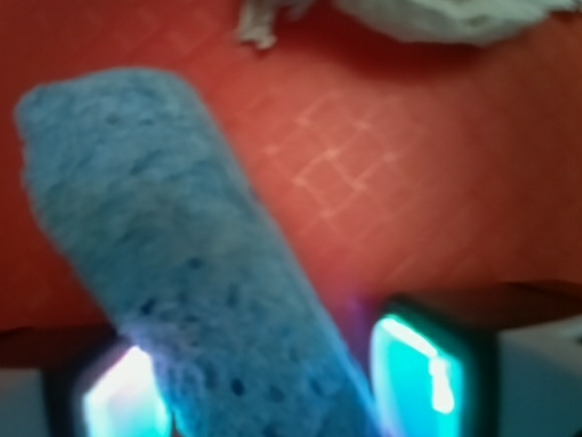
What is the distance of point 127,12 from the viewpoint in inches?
2.53

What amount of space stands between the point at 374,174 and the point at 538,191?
0.038m

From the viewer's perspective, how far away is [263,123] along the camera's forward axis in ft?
0.221

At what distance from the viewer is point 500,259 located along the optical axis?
0.072 meters

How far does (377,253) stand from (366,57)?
1.61 inches

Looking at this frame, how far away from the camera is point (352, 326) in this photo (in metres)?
0.067

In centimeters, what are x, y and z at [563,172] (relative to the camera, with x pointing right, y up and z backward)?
(6.2, 1.1, -7.3)

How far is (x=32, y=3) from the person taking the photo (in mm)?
62

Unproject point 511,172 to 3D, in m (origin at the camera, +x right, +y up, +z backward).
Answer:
(0.048, 0.010, -0.072)

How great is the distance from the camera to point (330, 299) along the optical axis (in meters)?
0.068

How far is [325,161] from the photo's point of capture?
69mm

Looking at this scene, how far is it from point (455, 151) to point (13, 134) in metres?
0.092

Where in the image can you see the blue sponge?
[198, 292]

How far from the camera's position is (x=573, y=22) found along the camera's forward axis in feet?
0.242

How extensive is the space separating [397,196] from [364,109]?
1.9cm
